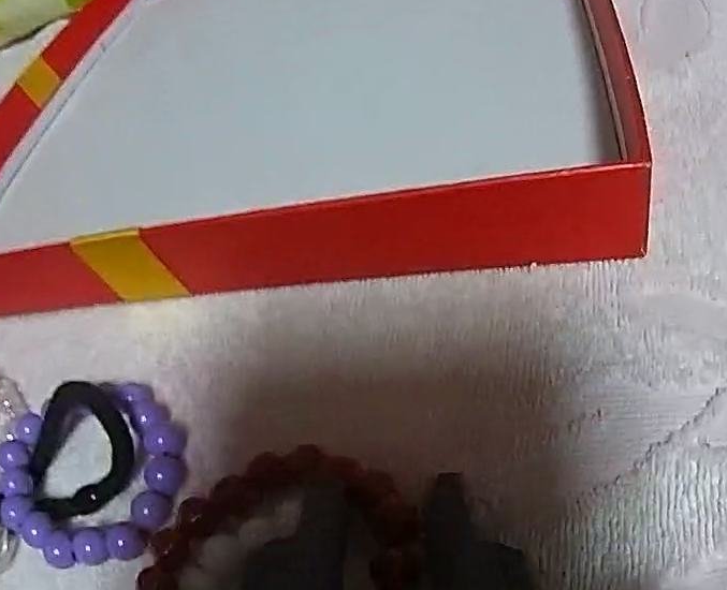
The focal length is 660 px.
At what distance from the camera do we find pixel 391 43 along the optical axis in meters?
0.240

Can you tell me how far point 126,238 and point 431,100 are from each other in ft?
0.351

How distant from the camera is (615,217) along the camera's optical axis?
0.470ft

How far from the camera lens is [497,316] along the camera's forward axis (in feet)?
0.508

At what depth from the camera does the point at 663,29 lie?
0.213m

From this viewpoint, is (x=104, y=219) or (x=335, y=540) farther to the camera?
(x=104, y=219)

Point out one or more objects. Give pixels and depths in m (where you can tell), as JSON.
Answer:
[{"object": "red bead bracelet", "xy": [288, 475]}, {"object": "red box", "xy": [368, 238], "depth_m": 0.159}, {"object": "black hair tie", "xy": [84, 453]}]

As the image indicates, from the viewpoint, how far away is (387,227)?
156 millimetres

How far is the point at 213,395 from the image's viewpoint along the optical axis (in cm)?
16.6

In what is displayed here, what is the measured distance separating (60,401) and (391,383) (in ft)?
0.280

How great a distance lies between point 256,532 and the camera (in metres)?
0.137

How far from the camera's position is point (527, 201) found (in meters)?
0.143

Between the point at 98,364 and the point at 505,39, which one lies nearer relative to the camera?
the point at 98,364

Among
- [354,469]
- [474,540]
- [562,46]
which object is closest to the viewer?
[474,540]

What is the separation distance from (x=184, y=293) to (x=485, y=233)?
8.9cm

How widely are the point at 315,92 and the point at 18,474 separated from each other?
162mm

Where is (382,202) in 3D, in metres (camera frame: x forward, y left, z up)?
(0.148, -0.004, 0.021)

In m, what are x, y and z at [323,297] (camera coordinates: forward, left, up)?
(0.174, 0.010, -0.001)
